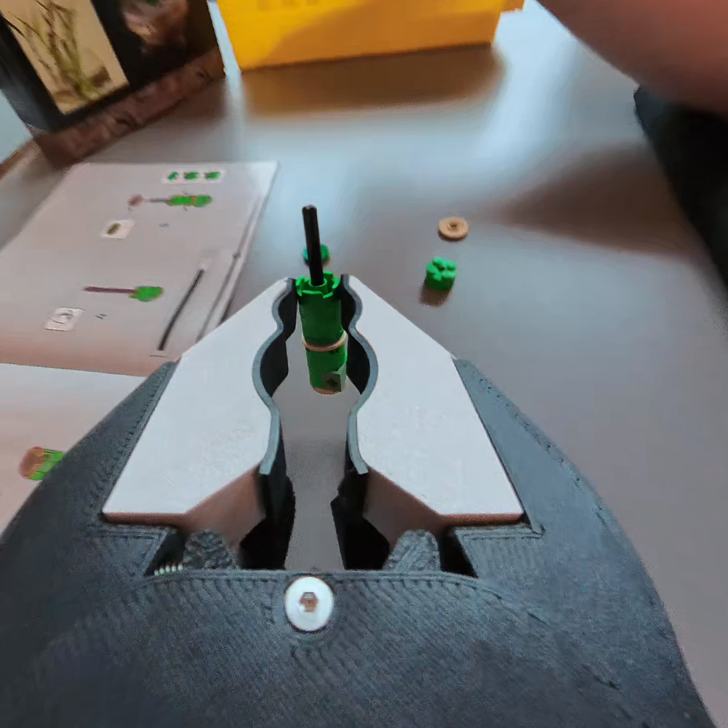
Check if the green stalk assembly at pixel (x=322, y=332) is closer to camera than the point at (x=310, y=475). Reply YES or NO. YES
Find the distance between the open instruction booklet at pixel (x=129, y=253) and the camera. 24.6cm
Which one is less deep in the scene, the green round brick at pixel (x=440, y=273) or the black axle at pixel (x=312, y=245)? the black axle
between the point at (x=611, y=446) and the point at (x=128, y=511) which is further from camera the point at (x=611, y=446)
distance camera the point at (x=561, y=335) 21.1cm
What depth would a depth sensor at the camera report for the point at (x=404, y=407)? 8.5cm
